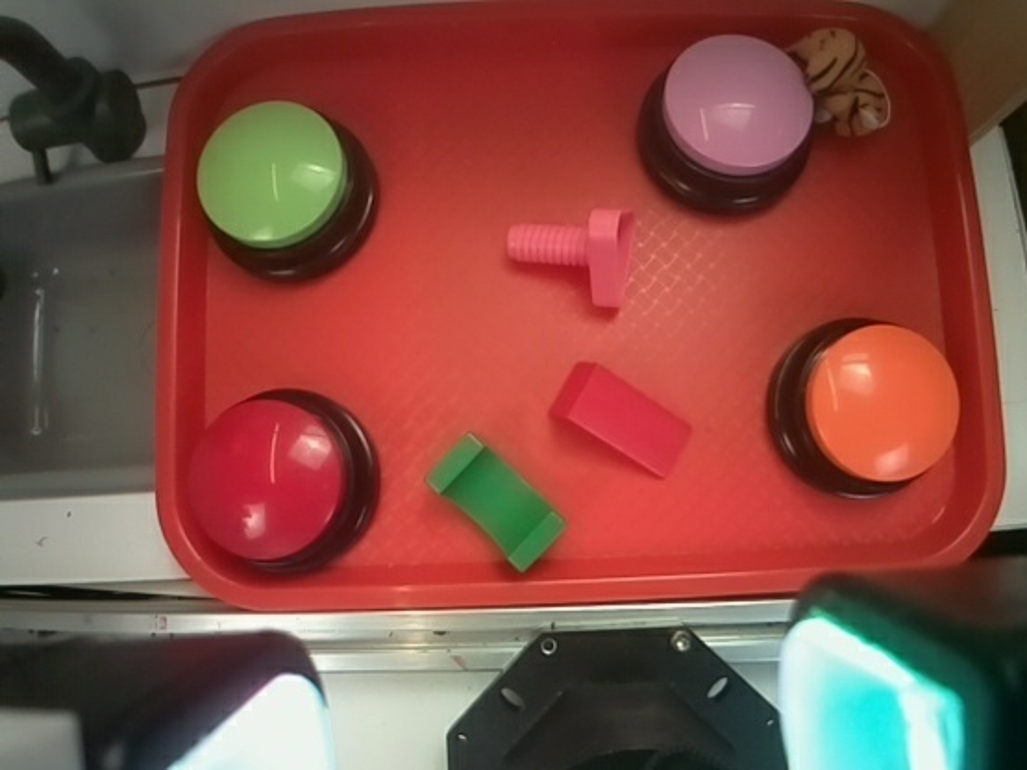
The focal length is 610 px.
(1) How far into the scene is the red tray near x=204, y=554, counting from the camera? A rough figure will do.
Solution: Approx. 0.29 meters.
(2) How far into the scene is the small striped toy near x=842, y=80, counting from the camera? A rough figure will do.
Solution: Approx. 0.28 meters.
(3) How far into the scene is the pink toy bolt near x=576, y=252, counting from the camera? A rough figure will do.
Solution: Approx. 0.29 meters.
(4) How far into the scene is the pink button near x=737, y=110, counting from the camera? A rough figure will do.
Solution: Approx. 0.28 meters.
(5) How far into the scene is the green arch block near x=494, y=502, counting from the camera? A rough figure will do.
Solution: Approx. 0.29 meters.
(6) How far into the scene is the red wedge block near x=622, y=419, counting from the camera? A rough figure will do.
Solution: Approx. 0.29 meters.
